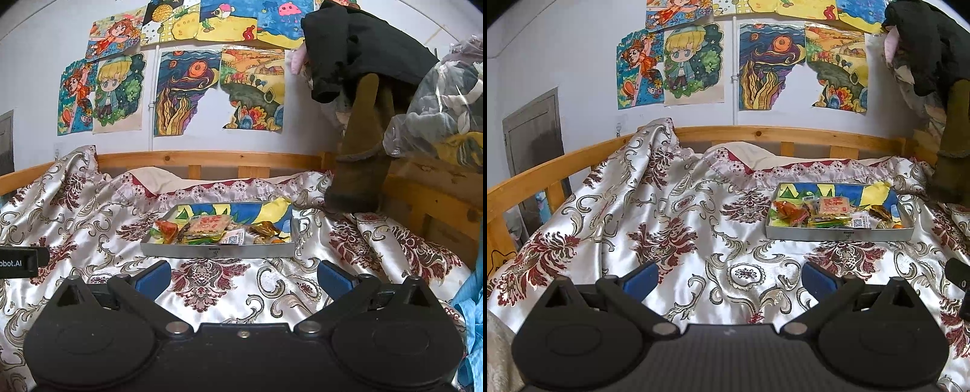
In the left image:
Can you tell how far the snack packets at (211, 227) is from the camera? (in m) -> 0.496 meters
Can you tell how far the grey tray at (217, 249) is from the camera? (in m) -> 0.462 meters
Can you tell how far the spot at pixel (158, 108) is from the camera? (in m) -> 0.814 meters
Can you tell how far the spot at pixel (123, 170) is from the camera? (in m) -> 0.815 meters
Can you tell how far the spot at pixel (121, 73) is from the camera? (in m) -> 0.749 meters
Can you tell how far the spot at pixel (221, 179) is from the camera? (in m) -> 0.855 meters
